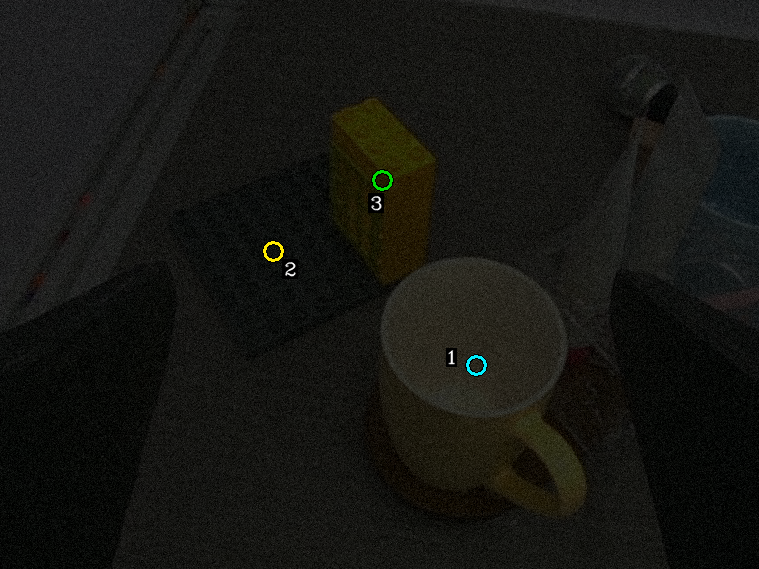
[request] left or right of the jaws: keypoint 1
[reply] Right
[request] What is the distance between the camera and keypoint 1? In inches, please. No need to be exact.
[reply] 16 inches
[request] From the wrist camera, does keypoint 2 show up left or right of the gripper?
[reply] Left
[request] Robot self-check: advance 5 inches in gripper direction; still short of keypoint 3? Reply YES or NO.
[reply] YES
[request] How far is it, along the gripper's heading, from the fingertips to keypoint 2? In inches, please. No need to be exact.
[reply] 8 inches
